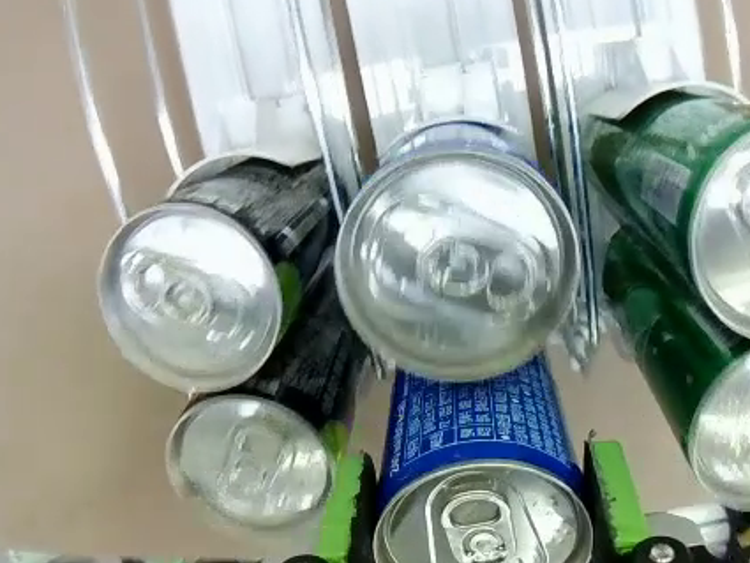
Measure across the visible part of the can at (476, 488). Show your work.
True span ≈ 4.5 cm
Endpoints: (382, 499), (580, 477)
Span in pixels = √((580 - 382)² + (499 - 477)²) = 199 px
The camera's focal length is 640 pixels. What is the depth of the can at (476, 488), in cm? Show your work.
Depth = focal length × true span / span in pixels = 640 × 4.5 / 199 = 14.5 cm
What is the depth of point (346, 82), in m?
0.247
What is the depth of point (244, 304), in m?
0.157
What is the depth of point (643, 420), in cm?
31.3
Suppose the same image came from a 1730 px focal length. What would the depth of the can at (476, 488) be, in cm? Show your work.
Depth = focal length × true span / span in pixels = 1730 × 4.5 / 199 = 39.1 cm
